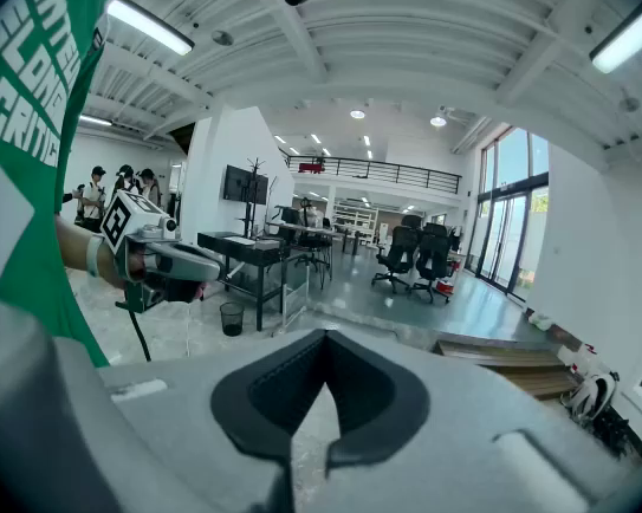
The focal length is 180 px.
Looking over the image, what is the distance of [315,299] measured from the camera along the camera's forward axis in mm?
2070

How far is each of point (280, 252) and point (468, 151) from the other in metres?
8.007

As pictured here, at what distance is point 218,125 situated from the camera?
190.5 cm

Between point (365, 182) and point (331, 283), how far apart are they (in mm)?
5356

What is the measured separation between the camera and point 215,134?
6.365ft

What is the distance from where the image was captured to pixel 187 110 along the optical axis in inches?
81.52

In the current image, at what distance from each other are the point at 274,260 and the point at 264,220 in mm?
3129

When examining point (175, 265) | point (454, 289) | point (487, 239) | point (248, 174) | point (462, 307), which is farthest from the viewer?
point (487, 239)

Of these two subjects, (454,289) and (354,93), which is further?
(454,289)

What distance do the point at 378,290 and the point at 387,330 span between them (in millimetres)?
906

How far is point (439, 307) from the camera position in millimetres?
2193

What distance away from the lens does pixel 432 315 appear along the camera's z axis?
1.985m

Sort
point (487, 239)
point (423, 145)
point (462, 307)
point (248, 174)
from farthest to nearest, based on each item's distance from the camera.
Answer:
point (423, 145) > point (487, 239) > point (248, 174) > point (462, 307)

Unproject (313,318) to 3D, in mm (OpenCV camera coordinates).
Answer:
(-78, 666, 1869)

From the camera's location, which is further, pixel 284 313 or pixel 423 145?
pixel 423 145

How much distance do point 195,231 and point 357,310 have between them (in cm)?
237.5

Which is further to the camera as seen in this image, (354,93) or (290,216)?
(290,216)

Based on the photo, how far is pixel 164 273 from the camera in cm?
18.0

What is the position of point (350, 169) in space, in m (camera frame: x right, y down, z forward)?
(1.200, -3.556, 6.711)

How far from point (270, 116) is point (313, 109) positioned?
2117mm

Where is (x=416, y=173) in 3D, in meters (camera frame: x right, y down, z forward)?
(3.892, -3.353, 6.199)

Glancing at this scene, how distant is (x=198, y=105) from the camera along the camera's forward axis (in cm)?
197.2

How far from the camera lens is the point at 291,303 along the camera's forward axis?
5.251 feet
